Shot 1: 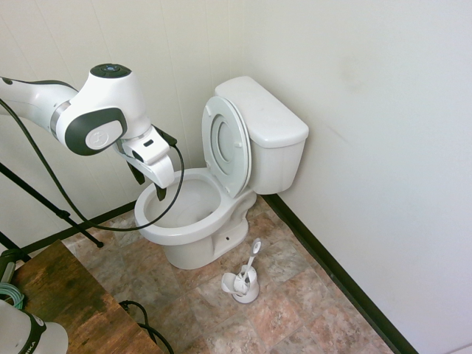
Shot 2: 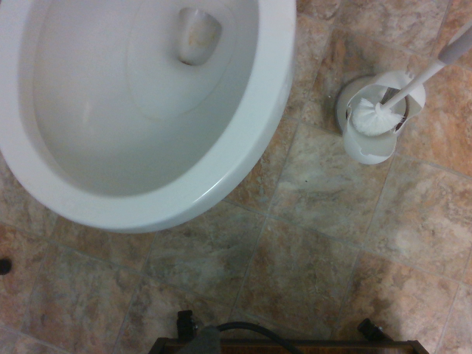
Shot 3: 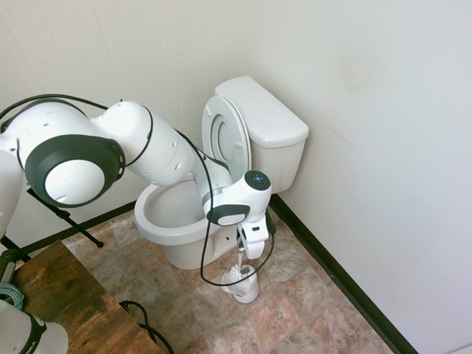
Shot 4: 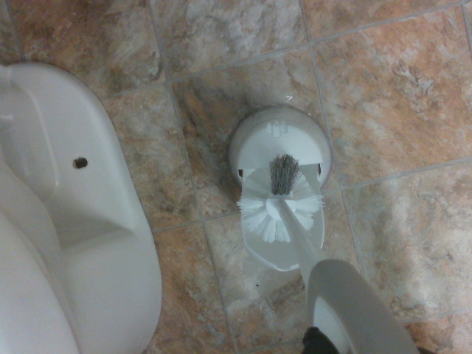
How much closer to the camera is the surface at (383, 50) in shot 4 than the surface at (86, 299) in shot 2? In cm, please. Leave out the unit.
30.5
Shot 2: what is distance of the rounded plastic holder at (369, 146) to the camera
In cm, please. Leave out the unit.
70.2
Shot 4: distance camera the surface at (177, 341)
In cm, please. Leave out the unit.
63.0
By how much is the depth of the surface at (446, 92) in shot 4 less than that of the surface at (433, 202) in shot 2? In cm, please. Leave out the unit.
27.7
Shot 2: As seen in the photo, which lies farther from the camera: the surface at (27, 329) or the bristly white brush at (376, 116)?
surface at (27, 329)
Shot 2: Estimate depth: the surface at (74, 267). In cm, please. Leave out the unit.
87.1
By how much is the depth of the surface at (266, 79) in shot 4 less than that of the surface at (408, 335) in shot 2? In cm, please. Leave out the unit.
25.6
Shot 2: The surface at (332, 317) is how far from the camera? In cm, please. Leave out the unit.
84.6
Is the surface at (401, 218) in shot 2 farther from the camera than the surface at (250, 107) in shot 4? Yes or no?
yes
